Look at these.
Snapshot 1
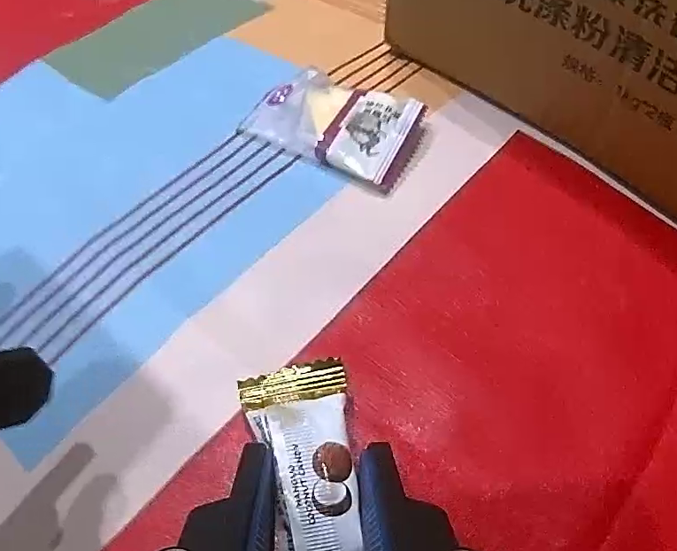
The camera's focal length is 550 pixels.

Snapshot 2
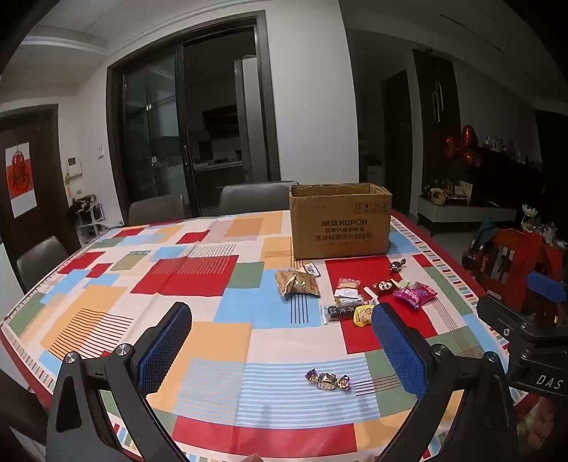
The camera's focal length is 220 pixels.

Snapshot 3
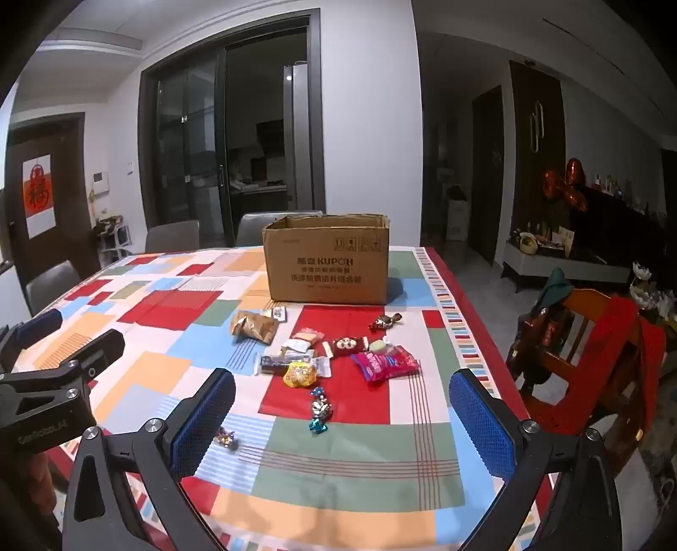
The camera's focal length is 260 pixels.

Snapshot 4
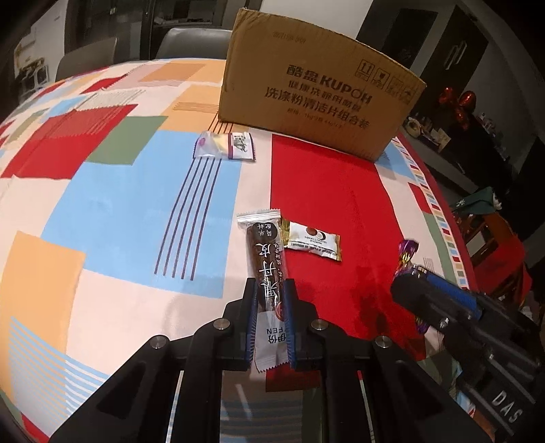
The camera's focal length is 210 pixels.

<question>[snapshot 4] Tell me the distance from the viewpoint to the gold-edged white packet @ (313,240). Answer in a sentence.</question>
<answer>From the lens, the gold-edged white packet @ (313,240) is about 161 millimeters away.</answer>
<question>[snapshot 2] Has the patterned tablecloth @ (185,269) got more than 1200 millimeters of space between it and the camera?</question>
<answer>No</answer>
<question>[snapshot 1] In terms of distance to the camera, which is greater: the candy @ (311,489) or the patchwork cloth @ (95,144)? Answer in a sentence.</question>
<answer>Checking the candy @ (311,489) against the patchwork cloth @ (95,144), the farther from the camera turns out to be the patchwork cloth.</answer>
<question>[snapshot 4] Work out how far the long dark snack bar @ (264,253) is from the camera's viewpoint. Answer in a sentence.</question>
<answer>The long dark snack bar @ (264,253) is at a depth of 139 millimeters.</answer>
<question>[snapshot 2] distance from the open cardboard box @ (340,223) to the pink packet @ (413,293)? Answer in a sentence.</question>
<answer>distance from the open cardboard box @ (340,223) to the pink packet @ (413,293) is roughly 220 millimeters</answer>
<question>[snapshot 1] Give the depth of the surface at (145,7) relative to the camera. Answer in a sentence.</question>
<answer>The surface at (145,7) sits 271 millimeters from the camera.</answer>
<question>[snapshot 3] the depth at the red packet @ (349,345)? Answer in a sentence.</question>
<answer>The red packet @ (349,345) sits 374 millimeters from the camera.</answer>
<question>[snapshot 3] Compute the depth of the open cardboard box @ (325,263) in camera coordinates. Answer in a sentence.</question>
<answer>The camera depth at the open cardboard box @ (325,263) is 476 millimeters.</answer>
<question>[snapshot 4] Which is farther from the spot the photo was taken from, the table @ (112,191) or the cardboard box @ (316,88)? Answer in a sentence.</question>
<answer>As for the table @ (112,191) and the cardboard box @ (316,88), the farther away is the cardboard box.</answer>
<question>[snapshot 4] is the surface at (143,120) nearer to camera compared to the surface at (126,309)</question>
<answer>No</answer>
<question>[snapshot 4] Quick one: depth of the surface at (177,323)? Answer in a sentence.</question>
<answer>Looking through the camera, the surface at (177,323) is about 114 millimeters away.</answer>
